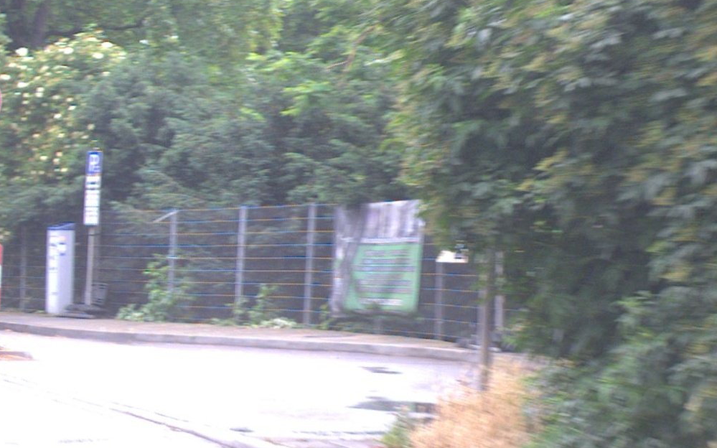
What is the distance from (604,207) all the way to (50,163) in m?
34.7

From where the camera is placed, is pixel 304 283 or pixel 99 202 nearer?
pixel 304 283

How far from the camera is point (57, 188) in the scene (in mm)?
44615

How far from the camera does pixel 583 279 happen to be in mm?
13204

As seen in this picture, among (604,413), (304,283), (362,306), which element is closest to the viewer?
(604,413)

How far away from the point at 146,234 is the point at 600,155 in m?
32.9

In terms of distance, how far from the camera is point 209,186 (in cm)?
4386

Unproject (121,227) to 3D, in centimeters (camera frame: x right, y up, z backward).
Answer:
(-434, -8, -4509)

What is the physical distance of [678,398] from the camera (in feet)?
38.8

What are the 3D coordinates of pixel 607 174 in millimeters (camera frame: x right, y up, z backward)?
(1214, 239, -11977)

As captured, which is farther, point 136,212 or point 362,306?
point 136,212

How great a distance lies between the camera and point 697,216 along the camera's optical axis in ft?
37.8

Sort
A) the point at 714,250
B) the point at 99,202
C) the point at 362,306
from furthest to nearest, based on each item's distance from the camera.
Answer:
the point at 99,202
the point at 362,306
the point at 714,250

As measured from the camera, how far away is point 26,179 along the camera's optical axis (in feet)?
153

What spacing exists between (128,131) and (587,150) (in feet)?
109

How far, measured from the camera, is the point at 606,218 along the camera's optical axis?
1221 centimetres

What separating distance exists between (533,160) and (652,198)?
1.42m

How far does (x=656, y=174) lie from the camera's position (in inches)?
480

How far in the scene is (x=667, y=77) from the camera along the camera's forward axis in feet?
38.6

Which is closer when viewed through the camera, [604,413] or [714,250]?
[714,250]

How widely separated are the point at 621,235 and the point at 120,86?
3307 centimetres

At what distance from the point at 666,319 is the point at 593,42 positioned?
137cm

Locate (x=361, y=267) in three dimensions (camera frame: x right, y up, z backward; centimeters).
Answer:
(5, -64, -3639)
